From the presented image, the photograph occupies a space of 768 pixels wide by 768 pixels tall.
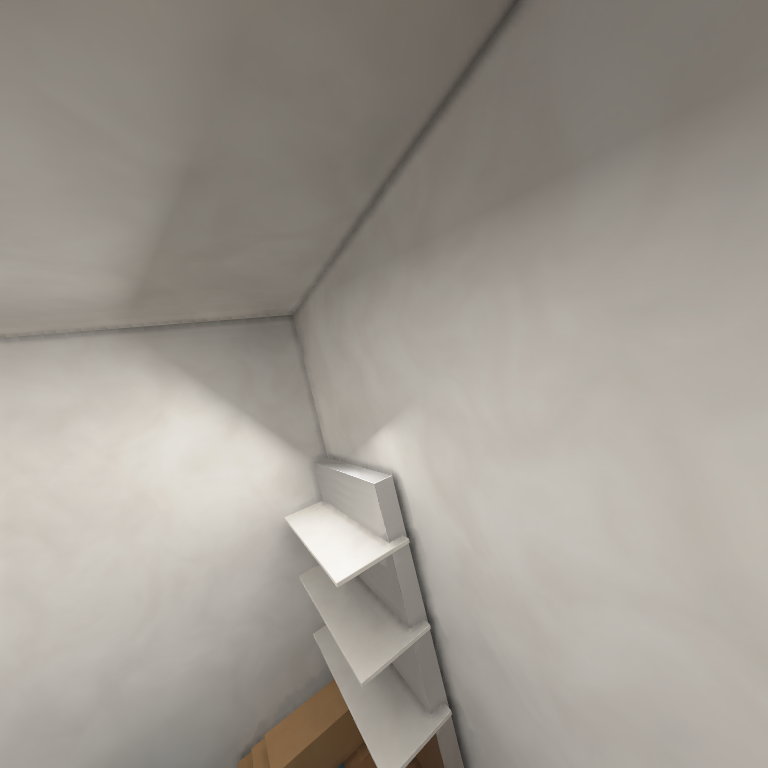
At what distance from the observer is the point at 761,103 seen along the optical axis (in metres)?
0.374

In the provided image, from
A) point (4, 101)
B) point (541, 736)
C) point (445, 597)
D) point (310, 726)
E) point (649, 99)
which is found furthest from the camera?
point (310, 726)

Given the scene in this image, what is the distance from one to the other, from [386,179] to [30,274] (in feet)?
4.241

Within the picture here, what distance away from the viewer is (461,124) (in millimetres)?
727

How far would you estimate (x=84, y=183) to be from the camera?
0.730 metres

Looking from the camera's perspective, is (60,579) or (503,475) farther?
(60,579)

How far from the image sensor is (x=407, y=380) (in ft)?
3.737

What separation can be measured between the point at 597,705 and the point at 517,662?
0.253m

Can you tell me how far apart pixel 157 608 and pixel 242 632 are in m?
0.511

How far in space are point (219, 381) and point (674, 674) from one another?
7.187 feet

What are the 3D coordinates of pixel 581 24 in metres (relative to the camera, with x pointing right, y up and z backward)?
(0.343, 0.625, -0.502)

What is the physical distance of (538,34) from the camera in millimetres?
556

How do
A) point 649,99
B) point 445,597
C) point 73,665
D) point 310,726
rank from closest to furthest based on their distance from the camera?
point 649,99 < point 445,597 < point 73,665 < point 310,726

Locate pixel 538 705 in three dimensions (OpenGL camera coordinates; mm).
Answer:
(489, -1017, -914)

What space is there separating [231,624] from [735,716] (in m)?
2.164

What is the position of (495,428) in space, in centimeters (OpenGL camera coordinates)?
(32.1, -12.8, -83.2)

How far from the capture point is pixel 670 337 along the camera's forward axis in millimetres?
490

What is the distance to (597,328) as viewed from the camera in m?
0.575

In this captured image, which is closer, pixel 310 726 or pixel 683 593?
pixel 683 593

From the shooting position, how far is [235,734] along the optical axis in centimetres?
169.6

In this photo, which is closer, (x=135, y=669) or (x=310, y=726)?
(x=135, y=669)

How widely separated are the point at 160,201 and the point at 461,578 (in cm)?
161.7

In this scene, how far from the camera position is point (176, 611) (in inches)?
64.21
